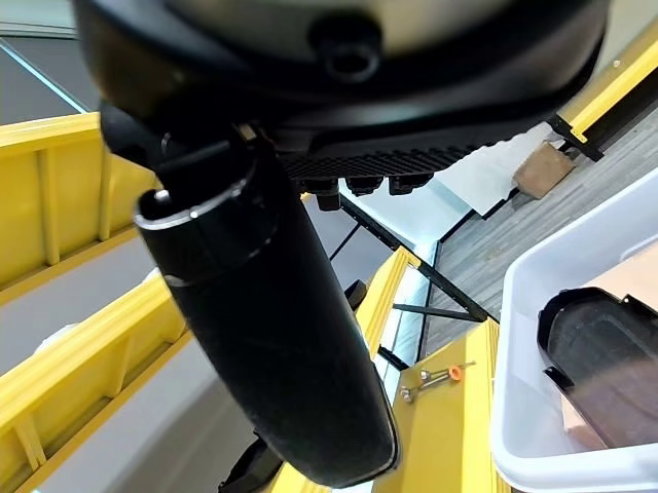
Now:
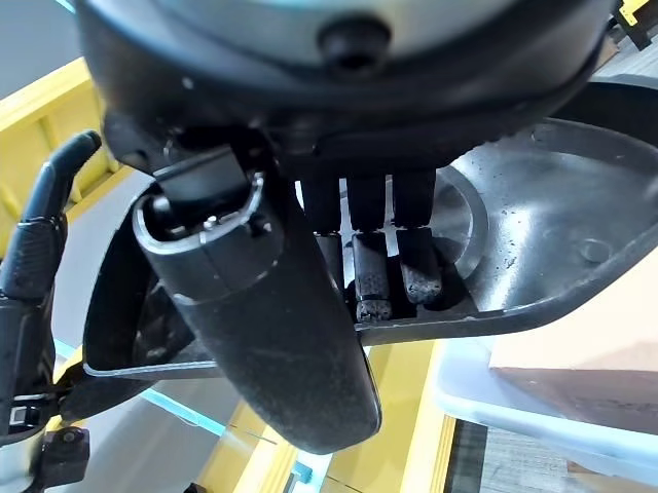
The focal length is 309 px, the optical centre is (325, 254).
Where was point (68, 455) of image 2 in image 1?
out of view
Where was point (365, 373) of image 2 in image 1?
on the gripper
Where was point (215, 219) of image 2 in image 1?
moved
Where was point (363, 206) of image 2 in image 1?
moved
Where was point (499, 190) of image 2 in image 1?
out of view
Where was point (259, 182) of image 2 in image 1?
moved
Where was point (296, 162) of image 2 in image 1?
on the gripper
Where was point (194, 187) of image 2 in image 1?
moved
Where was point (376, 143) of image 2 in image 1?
on the gripper
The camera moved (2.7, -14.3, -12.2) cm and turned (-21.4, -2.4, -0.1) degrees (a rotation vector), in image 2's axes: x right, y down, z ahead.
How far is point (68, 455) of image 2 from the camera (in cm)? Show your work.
Same point in image 1: out of view, so can't triangulate
Depth ≈ 23.5 cm
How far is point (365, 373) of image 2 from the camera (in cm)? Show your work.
Same point in image 1: it moves with the camera, so can't triangulate
Depth ≈ 9.3 cm
